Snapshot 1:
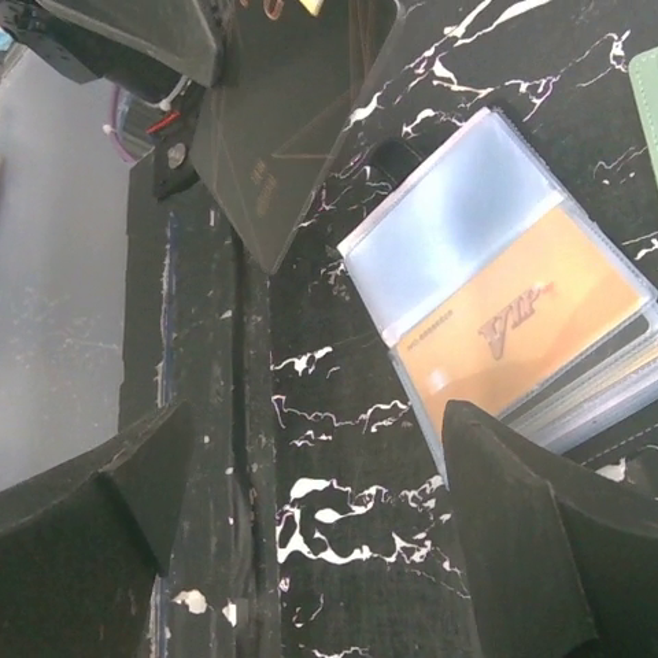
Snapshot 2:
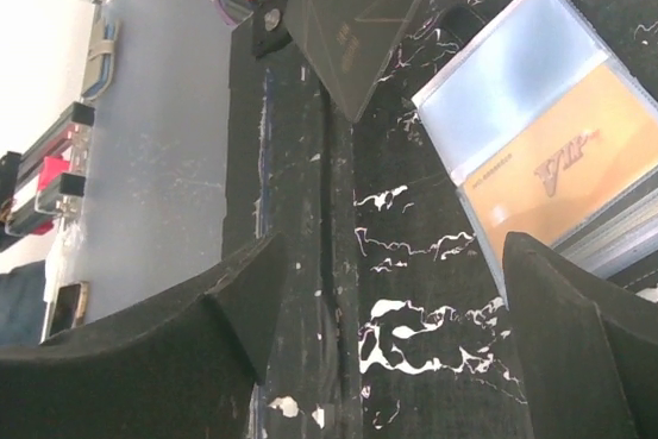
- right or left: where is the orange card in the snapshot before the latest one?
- right
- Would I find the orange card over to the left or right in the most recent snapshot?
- right
